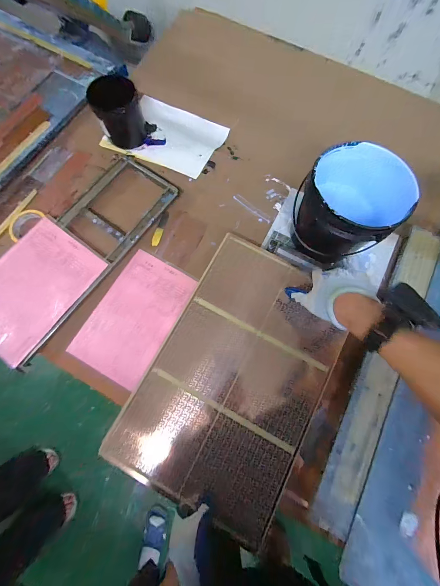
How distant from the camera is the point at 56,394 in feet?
1.820

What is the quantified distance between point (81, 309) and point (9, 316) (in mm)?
153

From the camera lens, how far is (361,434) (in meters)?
0.495

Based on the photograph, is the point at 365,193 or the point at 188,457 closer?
the point at 188,457

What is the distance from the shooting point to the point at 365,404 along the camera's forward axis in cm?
51.0

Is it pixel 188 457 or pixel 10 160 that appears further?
pixel 10 160

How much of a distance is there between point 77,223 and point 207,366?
48.7 cm

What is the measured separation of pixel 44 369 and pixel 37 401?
72 mm

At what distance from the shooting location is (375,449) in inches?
19.36

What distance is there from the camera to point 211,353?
0.520 meters

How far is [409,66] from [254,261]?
894 mm

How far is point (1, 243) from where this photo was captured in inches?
24.77

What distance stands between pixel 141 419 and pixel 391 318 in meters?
0.473

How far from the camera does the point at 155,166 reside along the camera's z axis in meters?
0.703

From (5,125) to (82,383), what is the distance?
760 millimetres

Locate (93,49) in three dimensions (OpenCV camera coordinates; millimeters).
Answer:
(-481, -925, 928)

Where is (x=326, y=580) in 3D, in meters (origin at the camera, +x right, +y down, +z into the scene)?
(0.189, 0.509, 0.431)

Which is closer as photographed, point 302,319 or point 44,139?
point 302,319

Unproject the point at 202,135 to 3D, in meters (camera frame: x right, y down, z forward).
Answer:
(-0.053, -0.471, 0.728)

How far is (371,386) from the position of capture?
0.518 meters

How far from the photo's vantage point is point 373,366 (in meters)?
0.521
